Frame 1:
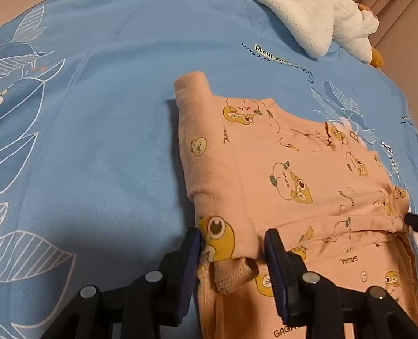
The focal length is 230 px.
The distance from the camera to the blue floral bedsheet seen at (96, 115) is 6.7 inches.
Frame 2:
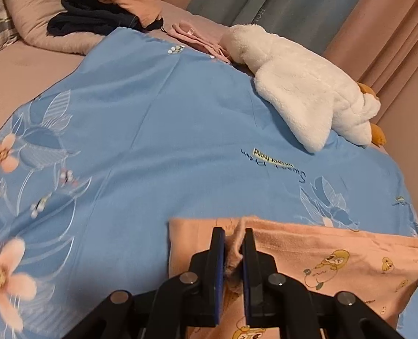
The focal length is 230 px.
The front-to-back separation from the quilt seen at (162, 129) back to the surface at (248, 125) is 4.6 inches.
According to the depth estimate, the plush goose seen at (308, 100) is 20.2 inches from the camera.
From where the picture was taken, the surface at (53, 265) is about 7.1 inches away.
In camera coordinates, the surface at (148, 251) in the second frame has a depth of 9.5 inches.
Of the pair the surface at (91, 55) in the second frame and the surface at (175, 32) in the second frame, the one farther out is the surface at (175, 32) in the second frame.
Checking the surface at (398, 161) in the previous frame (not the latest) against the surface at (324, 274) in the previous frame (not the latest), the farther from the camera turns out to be the surface at (398, 161) in the previous frame (not the latest).
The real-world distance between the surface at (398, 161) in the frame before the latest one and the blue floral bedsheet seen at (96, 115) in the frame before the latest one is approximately 22.5 inches.
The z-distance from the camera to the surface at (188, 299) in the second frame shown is 2.7 inches.
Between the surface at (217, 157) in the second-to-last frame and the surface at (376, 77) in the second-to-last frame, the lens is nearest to the surface at (217, 157) in the second-to-last frame.
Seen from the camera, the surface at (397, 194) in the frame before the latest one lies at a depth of 9.6 inches.
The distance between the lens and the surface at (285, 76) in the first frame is 13.6 inches.
